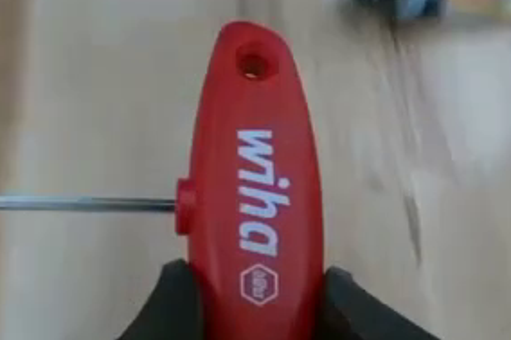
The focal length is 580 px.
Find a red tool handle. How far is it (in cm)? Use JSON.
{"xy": [249, 213], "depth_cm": 10.1}
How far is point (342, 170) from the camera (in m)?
0.190
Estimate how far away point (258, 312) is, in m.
0.098
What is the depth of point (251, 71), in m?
0.109
